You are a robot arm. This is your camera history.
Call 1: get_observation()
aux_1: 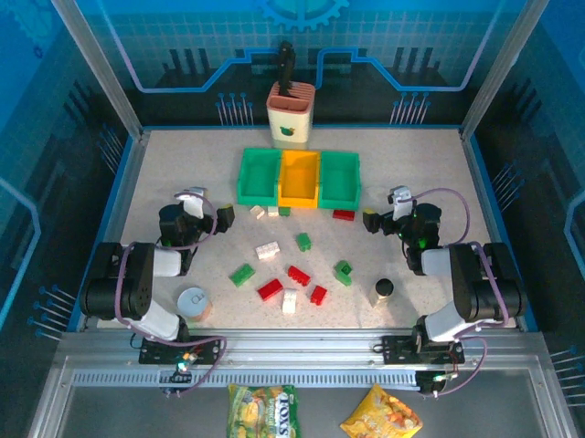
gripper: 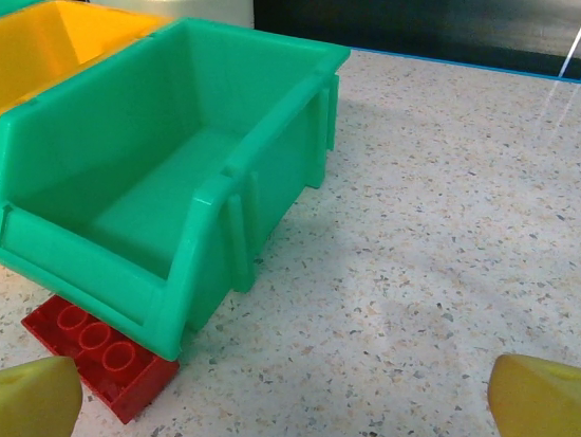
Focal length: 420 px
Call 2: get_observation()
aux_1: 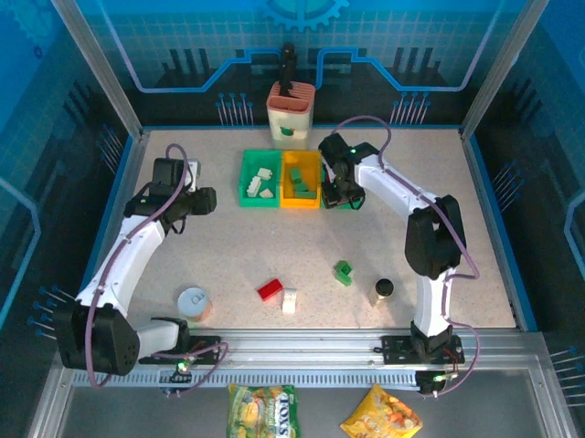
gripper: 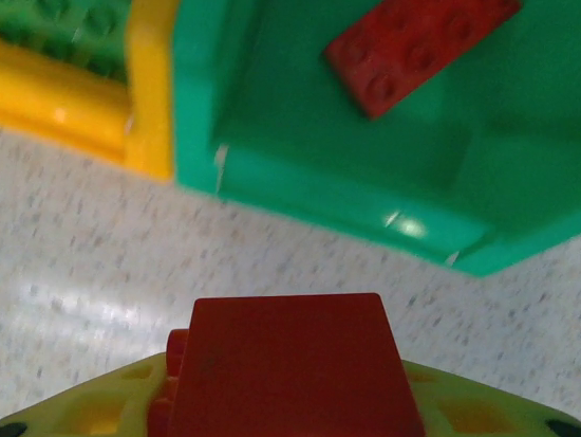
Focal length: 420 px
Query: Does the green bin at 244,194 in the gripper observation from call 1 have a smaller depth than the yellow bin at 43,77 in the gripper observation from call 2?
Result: No.
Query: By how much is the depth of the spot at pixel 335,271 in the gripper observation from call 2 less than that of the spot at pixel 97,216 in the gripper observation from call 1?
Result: 5.8 centimeters.
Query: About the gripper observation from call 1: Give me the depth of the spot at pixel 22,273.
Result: 18.7 centimeters.
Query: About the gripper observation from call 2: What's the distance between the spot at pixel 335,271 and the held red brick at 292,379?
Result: 11.9 centimeters.
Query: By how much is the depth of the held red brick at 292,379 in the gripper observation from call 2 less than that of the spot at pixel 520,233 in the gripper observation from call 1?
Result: 16.9 centimeters.
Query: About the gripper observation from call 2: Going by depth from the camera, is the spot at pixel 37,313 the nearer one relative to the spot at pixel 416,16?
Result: No.
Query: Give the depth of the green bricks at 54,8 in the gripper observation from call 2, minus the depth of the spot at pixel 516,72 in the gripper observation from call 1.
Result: -25.1 centimeters.
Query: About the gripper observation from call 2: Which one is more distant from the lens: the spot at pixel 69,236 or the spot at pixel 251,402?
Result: The spot at pixel 69,236.
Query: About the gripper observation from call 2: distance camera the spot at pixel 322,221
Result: 14.8 centimeters.
